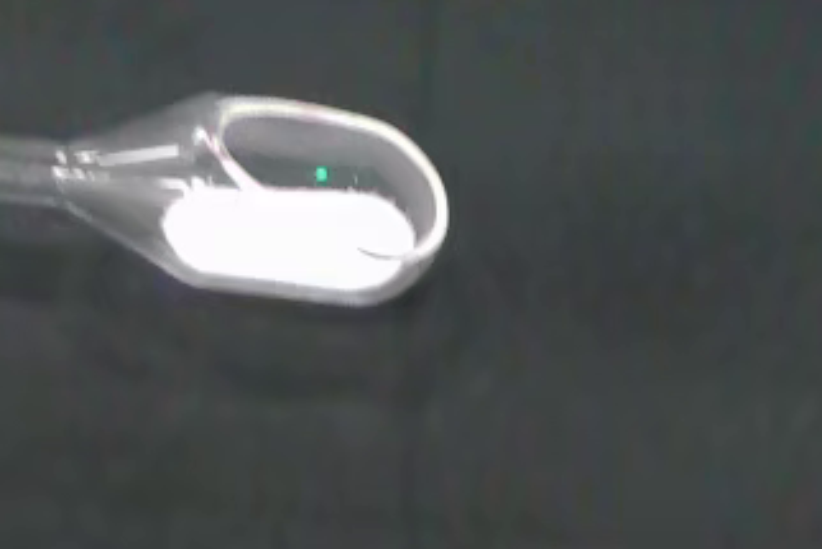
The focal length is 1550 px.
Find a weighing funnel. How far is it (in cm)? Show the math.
Location: (215, 218)
Opposite edges: (152, 263), (175, 107)
Size in pixels = sqrt((175 - 152)^2 + (263 - 107)^2) = 158 px
Real size: about 3.1 cm
Depth = focal length * real size / size in pixels = 1550 * 3.1 / 158 = 30.4 cm
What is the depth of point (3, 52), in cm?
32.9
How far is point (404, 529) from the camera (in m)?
0.275
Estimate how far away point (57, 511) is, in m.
0.274
